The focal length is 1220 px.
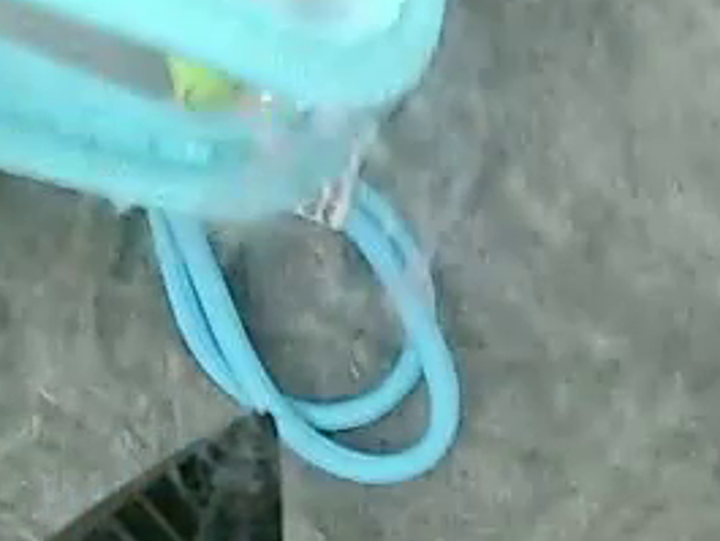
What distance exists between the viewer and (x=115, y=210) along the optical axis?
0.821 ft

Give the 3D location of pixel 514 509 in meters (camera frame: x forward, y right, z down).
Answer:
(0.257, 0.033, 0.050)

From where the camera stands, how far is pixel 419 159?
0.25 m

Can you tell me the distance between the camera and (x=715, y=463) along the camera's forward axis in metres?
0.26

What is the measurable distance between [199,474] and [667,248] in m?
0.16

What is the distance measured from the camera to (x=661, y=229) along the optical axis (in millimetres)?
258

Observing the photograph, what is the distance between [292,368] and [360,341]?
1.5 centimetres

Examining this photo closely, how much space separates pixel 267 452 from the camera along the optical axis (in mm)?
128

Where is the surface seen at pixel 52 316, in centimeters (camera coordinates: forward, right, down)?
(25.0, -6.2, 0.9)

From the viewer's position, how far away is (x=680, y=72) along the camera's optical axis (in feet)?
0.84

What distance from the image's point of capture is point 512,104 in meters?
0.26

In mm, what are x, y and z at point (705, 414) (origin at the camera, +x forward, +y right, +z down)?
(259, 73, 31)

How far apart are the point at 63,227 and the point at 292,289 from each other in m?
0.05

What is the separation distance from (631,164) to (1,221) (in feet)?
0.43

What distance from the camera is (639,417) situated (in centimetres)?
25.8

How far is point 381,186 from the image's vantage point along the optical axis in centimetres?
25.4

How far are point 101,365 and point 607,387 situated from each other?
4.14 inches
